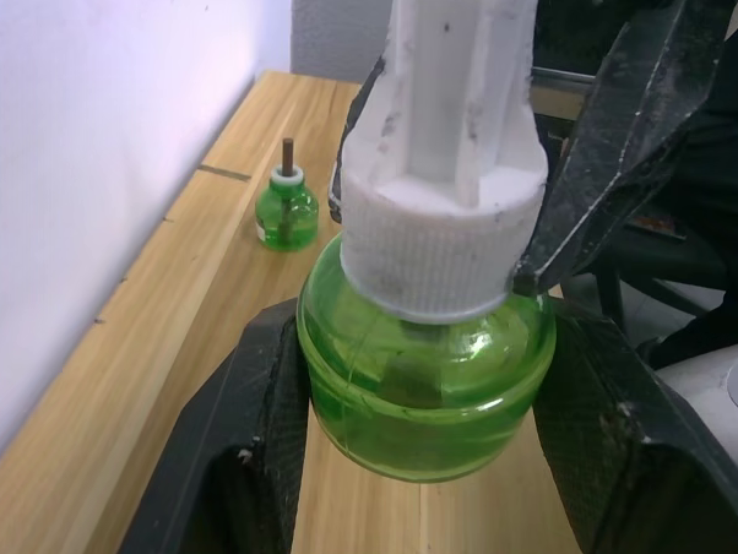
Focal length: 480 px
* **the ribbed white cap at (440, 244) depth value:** 5 centimeters
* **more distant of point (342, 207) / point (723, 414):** Point (723, 414)
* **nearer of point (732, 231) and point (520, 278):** Point (520, 278)
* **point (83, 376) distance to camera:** 25 centimeters
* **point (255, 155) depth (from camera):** 42 centimeters
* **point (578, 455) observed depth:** 7 centimeters
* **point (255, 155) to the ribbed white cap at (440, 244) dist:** 39 centimeters
